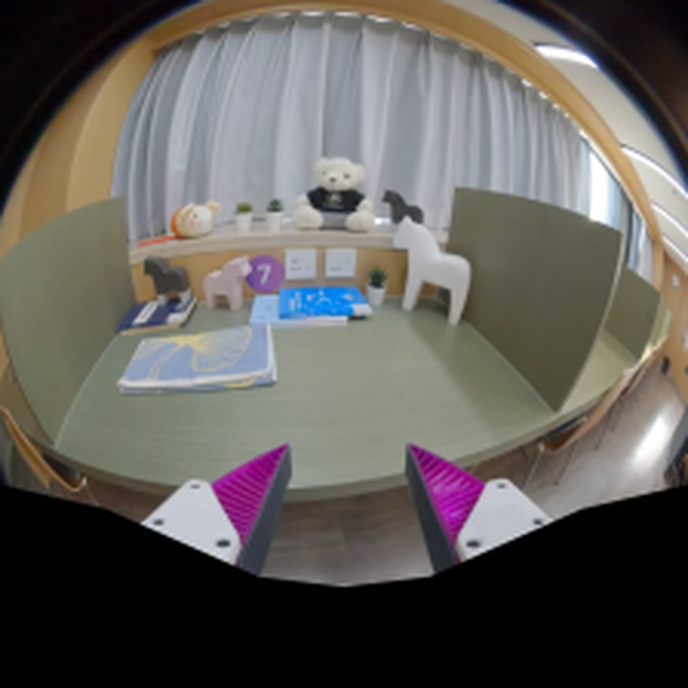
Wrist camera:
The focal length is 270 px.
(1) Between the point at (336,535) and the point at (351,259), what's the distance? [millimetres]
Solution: 986 mm
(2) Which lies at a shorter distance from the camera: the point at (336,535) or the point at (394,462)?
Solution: The point at (394,462)
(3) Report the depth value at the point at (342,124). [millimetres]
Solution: 887 mm
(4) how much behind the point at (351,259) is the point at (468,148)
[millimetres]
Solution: 244 mm
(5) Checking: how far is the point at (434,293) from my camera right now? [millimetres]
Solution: 890 mm
